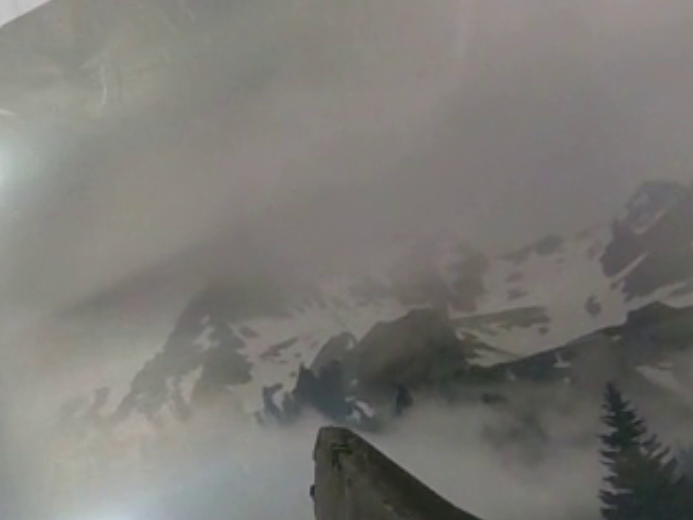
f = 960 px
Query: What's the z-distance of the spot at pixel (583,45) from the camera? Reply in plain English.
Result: I'd estimate 153 millimeters.
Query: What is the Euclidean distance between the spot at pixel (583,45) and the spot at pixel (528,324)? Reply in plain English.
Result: Roughly 44 millimeters.
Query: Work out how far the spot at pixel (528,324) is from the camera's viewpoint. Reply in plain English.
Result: About 165 millimeters.
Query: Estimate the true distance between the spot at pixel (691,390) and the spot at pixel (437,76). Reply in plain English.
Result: Best guess: 65 millimeters.
